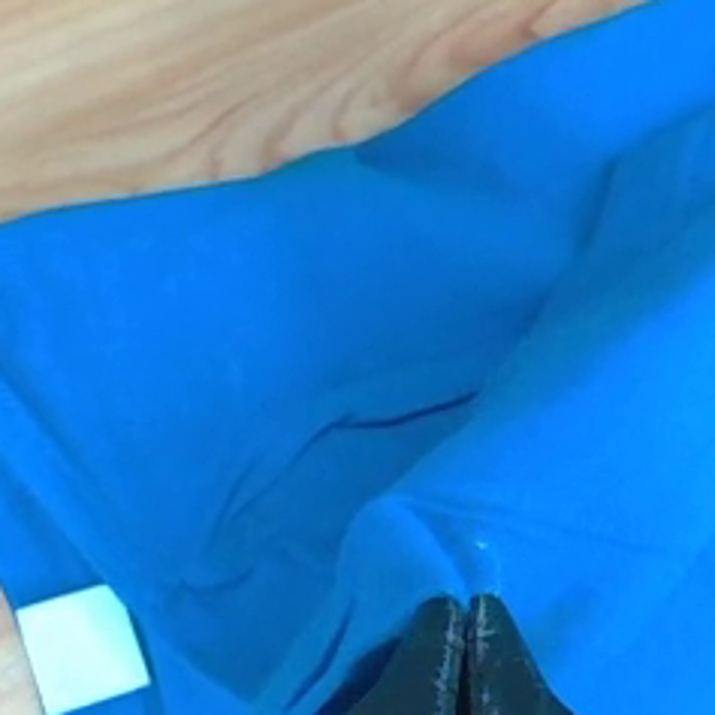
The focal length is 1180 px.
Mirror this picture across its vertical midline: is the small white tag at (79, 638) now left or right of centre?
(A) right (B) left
A
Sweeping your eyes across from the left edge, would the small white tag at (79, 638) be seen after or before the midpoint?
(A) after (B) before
B
